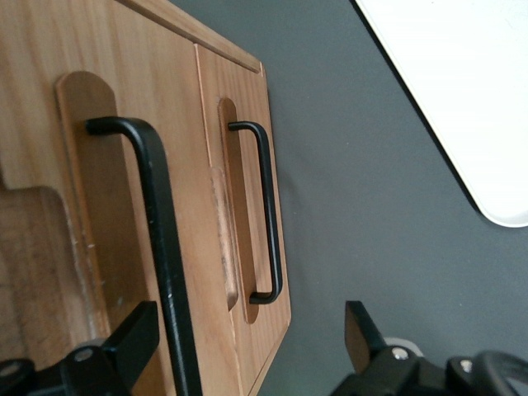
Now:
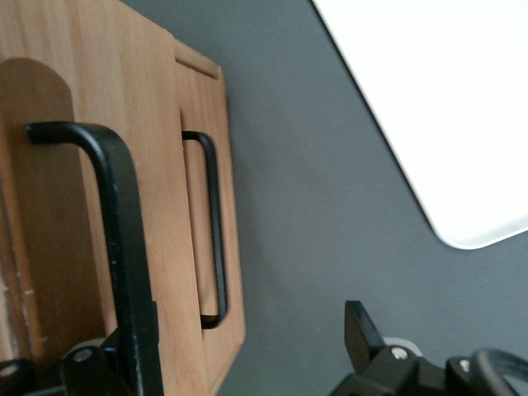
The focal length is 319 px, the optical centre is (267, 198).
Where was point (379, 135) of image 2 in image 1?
[419, 119]
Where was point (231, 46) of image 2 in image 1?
[270, 42]
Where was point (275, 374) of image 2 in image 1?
[322, 356]
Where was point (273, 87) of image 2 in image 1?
[312, 78]
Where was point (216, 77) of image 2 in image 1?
[259, 73]
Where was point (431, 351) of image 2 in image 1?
[479, 330]
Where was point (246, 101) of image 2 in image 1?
[286, 94]
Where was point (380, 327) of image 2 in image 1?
[426, 307]
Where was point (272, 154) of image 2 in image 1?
[313, 143]
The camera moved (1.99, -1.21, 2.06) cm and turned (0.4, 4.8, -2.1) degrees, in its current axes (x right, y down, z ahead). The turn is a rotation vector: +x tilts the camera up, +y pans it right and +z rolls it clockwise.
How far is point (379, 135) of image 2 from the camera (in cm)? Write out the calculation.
In image 1: (419, 119)
Lens distortion: small
Without the rotation = (419, 119) rotated by (-0.4, -4.8, 2.1) degrees = (390, 129)
Shift in x = 390 − 379 = 11 px
Pixels from centre = 390 − 267 = 123 px
Depth = (focal length × move right − pixels from centre × move ahead) ÷ shift = (319 × 1.99 − 123 × 2.06) ÷ 11 = (634.81 − 253.38) ÷ 11 = 381.43 ÷ 11 = 34.7 cm
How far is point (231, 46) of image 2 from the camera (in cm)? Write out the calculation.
In image 1: (270, 42)
Lens distortion: small
Without the rotation = (270, 42) rotated by (-0.4, -4.8, 2.1) degrees = (249, 44)
Shift in x = 249 − 231 = 18 px
Pixels from centre = 249 − 267 = -18 px
Depth = (focal length × move right − pixels from centre × move ahead) ÷ shift = (319 × 1.99 − (-18) × 2.06) ÷ 18 = (634.81 − (-37.08)) ÷ 18 = 671.89 ÷ 18 = 37.3 cm
